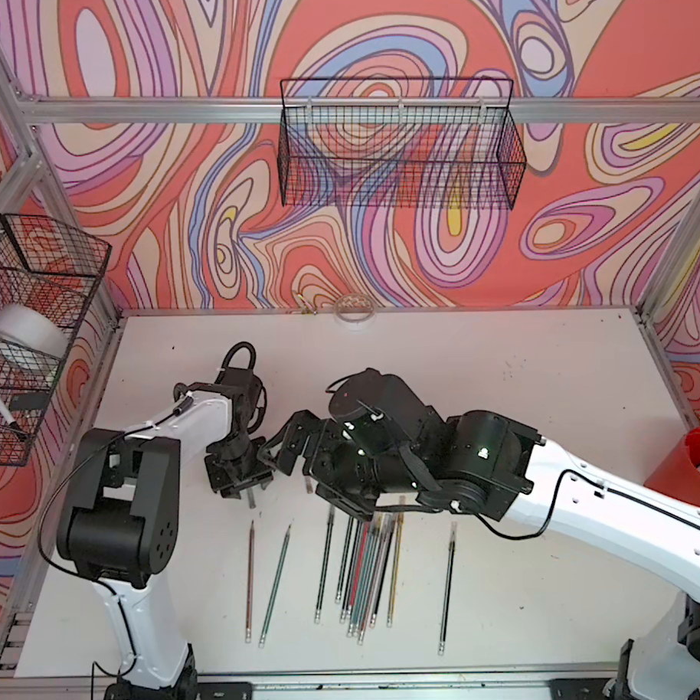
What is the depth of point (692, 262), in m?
1.112
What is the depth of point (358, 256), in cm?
117.2
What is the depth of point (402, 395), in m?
0.473
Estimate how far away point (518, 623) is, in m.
0.833
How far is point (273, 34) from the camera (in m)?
0.850
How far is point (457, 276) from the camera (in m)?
1.203
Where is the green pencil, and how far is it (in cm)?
(264, 625), 82.2 cm
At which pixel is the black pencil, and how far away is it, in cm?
(445, 625), 82.2 cm
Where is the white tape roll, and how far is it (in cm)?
(28, 326), 75.2 cm
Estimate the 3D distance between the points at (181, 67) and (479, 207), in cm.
57.7
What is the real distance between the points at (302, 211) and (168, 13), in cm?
38.1
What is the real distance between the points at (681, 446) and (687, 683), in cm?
39.1
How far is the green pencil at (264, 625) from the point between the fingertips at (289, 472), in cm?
31.2
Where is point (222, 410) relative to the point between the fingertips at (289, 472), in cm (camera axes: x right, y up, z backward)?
-8.9, 7.0, -4.5
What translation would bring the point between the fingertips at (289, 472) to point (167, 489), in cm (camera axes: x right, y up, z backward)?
-9.9, 0.9, 13.1
